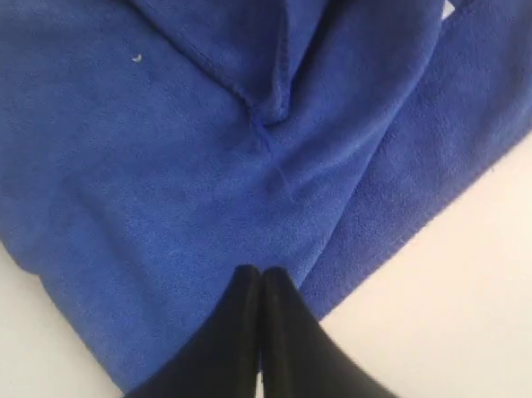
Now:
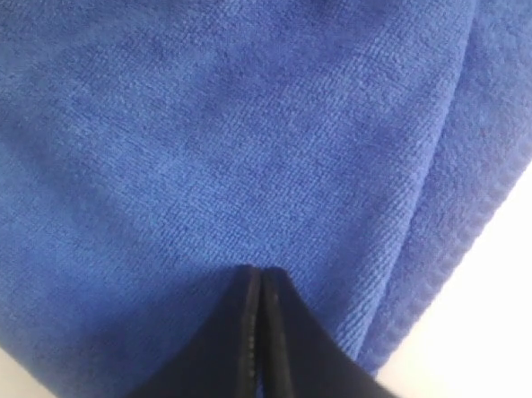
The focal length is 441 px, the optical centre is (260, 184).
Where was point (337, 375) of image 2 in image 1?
on the gripper
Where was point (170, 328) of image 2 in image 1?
[160, 339]
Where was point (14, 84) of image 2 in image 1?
[106, 197]
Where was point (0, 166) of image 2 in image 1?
[89, 237]
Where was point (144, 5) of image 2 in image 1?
[181, 170]
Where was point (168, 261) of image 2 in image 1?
[166, 305]
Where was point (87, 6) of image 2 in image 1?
[151, 163]
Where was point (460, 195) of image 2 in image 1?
[317, 302]
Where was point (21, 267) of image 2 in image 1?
[92, 293]
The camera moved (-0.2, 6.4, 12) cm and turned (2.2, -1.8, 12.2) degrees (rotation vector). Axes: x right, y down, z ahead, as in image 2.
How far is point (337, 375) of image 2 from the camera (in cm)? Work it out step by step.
Same point in image 1: it moves with the camera, so can't triangulate
Depth by eye ≈ 7.0 cm
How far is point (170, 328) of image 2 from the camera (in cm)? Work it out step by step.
Same point in image 1: (160, 339)
Lens distortion: small
Corrected for the turn = (160, 339) rotated by (-2.2, 1.8, -12.2) degrees = (210, 374)
Disparity in y = 374 - 328 = 46 px
Pixels from centre = 374 - 184 = 190 px
Depth = (focal length · move down - pixels from centre · move ahead) / disparity = (441 · 6.4 - 190 · 12) / 46 = (2822.4 - 2280) / 46 = 542.4 / 46 = 11.8 cm
